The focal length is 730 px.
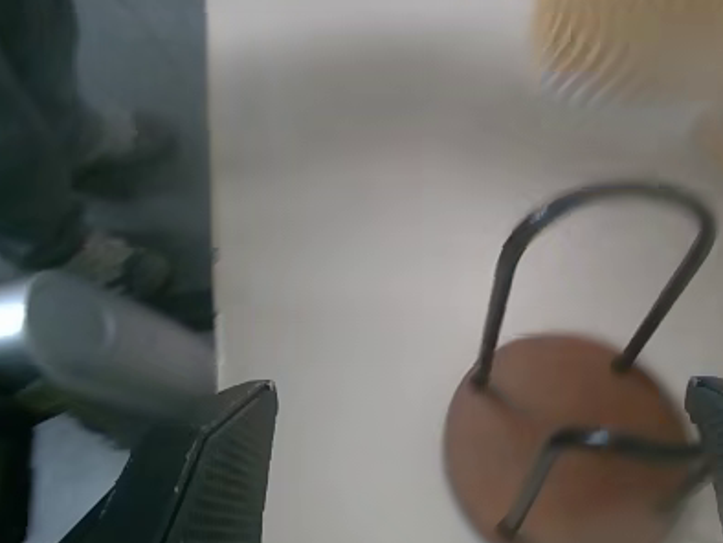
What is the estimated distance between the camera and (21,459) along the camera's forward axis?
455 millimetres

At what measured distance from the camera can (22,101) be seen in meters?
0.904

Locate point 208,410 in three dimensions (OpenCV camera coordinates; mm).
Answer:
(-19, 17, 89)

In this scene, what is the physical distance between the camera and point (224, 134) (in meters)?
0.392

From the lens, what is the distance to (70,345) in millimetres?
468

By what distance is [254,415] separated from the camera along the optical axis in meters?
0.094

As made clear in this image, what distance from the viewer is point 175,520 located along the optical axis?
0.217 feet

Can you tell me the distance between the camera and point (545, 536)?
10.76 inches

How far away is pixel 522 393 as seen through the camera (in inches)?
11.95

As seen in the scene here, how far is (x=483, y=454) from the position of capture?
292 millimetres
